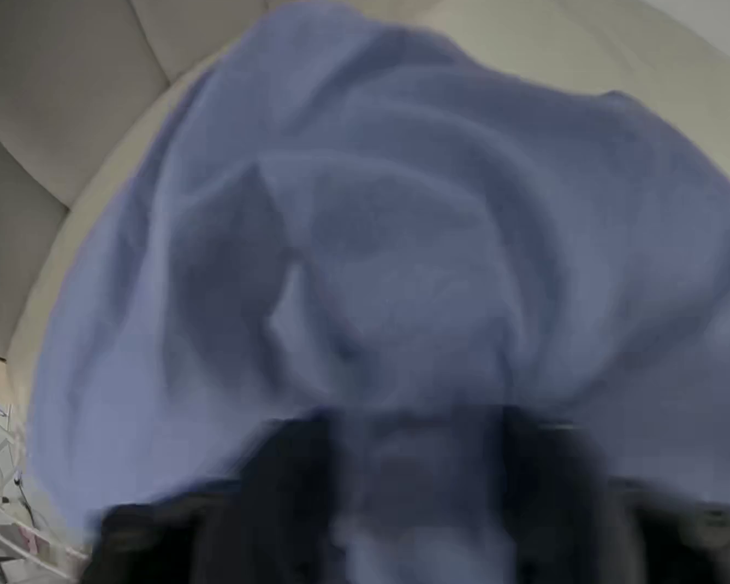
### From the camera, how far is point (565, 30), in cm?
19.7cm

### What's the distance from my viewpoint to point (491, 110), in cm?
17.2cm

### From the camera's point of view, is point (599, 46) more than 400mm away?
no

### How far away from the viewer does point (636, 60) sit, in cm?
17.4cm

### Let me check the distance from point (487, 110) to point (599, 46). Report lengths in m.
0.200m

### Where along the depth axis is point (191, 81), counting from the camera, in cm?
23.6cm

